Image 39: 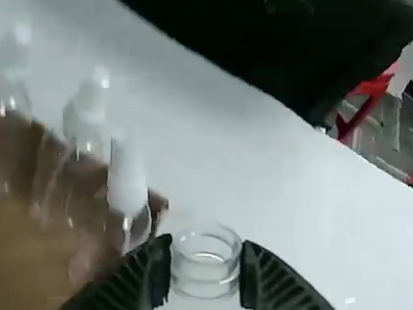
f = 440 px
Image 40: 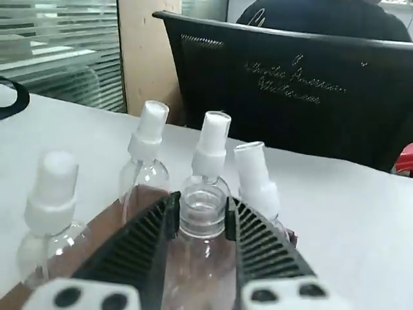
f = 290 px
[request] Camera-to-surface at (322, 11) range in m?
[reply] 0.675 m
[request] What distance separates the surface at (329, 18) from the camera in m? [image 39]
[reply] 0.508 m
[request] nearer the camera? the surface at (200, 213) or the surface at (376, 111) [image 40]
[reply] the surface at (200, 213)
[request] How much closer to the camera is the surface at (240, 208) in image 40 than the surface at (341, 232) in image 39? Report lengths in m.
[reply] 0.330 m
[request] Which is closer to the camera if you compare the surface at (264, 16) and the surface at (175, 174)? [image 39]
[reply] the surface at (175, 174)
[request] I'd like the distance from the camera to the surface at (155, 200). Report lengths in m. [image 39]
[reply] 0.342 m
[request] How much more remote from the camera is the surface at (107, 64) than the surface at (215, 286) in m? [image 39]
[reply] 0.331 m
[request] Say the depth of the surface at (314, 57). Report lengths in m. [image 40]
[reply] 0.416 m
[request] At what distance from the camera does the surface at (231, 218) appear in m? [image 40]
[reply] 0.126 m
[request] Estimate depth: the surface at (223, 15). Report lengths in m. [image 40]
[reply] 1.954 m
